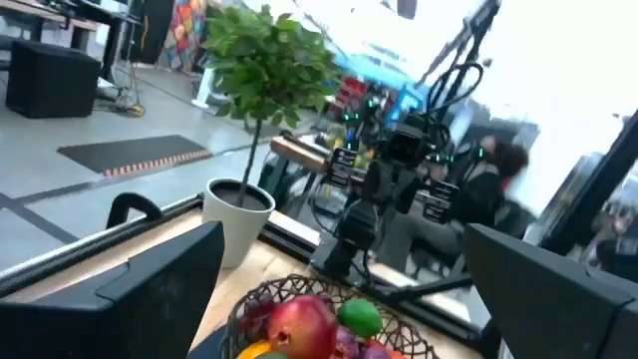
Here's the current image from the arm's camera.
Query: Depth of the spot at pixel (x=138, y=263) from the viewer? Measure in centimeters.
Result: Approximately 7.2cm.
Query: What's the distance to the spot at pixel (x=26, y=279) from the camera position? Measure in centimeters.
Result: 42.4cm.
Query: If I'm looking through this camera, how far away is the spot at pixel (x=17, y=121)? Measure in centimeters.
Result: 259.9cm from the camera.
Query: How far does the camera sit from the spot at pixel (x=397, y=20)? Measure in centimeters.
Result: Looks like 456.0cm.
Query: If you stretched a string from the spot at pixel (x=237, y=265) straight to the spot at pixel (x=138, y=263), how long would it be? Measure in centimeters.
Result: They're about 60.5cm apart.
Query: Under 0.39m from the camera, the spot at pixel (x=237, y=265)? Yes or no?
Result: no
